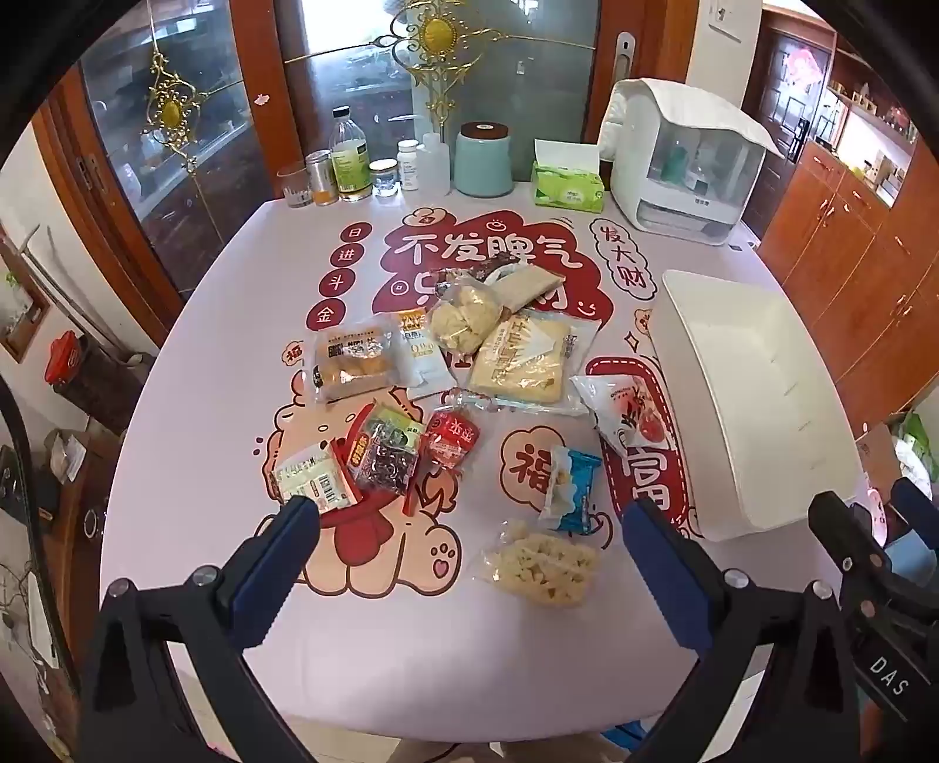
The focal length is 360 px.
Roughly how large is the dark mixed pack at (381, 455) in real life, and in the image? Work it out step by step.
Physical span ~ 8.5 cm
Edge pixels: (372, 491), (395, 408)
Span in pixels = sqrt((395 - 372)**2 + (491 - 408)**2) = 86 px
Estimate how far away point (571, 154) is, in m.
0.54
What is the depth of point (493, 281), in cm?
45.7
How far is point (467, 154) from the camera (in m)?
0.54
